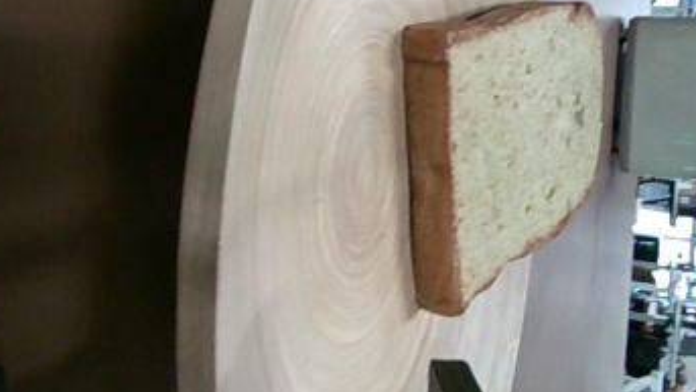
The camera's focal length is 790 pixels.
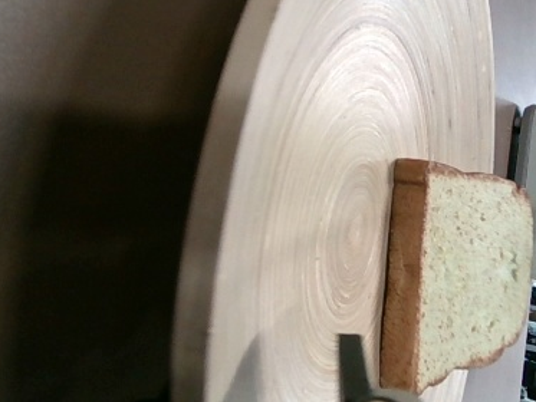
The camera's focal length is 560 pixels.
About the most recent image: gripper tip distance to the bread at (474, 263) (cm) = 17.3
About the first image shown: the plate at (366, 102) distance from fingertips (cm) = 13.1
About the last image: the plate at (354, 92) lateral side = right
